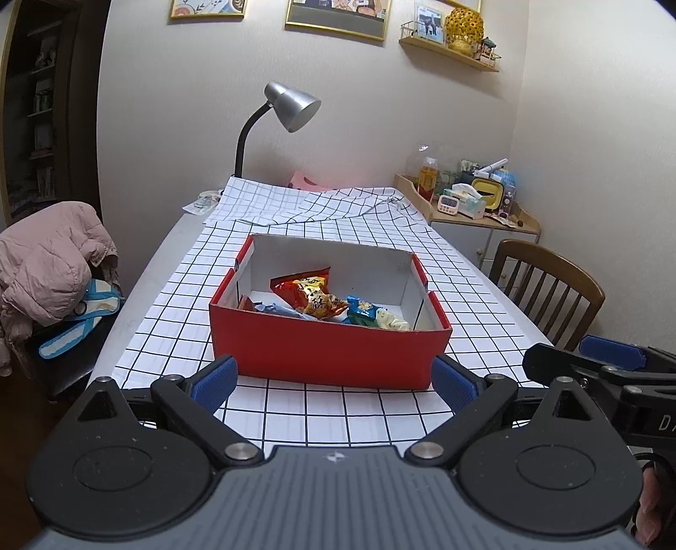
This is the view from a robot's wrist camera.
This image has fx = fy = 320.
[INFO] the red box seen at (268, 346) real width: 28.1 cm
[INFO] depth at the red box seen at (268, 346): 35.3 cm
[INFO] distance camera to the pink jacket seen at (64, 241): 72.9 cm
